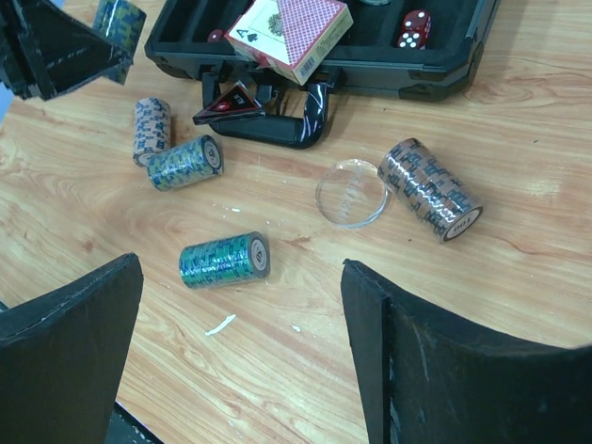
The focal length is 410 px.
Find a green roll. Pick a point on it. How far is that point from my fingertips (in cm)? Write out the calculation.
Where the fingertips would meet: at (239, 264), depth ≈ 14.9 cm
Green roll: at (228, 261), depth ≈ 32.4 cm
Ahead = object depth - fingertip depth = 32.4 - 14.9 = 17.5 cm
Right of the fingertips ≈ -1.6 cm
Down from the fingertips ≈ 1.8 cm
Straight-line distance = √(ahead² + right² + down²) = √(17.5² + (-1.6)² + 1.8²) = 17.7 cm
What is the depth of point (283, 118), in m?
0.359
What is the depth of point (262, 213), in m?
0.370
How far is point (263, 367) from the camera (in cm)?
32.3
